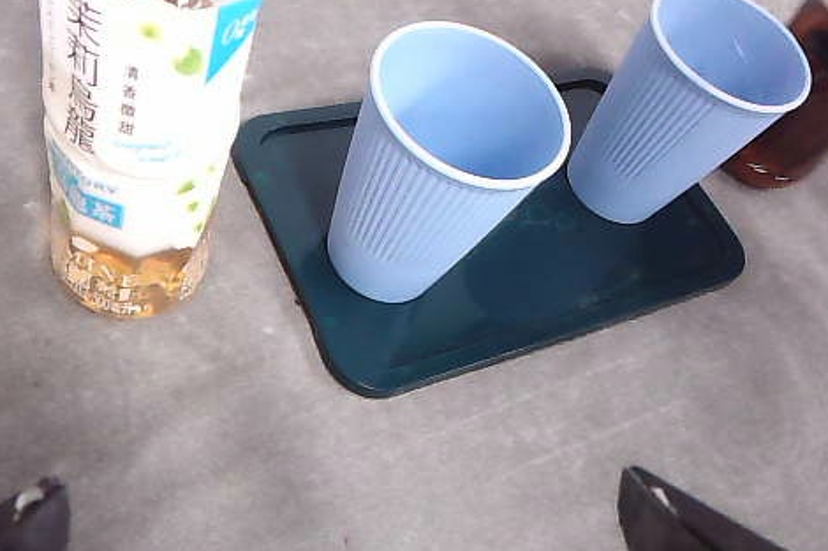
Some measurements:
- Suppose the picture is shown in a mirror. Does the tray seen at (557, 275) then appear on the left?
- yes
- Were the tray seen at (557, 275) exchanged with an item placed at the very middle of the picture, in which direction, left or right, would the item be carried?
- right
